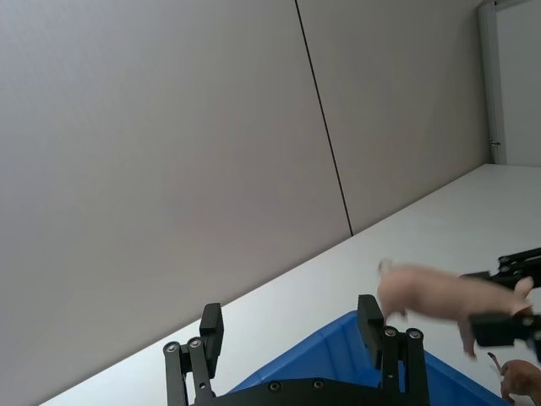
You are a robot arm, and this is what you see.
The estimated depth of pixel <341, 194> from the camera is 637 millimeters.
Measured from the camera, the closer of pixel <516, 115> and pixel <288, 53> is pixel <288, 53>.
From where the picture was taken, pixel <445, 232> is about 576 millimeters away.
The distance from the camera to pixel <104, 128> is 442 millimeters.
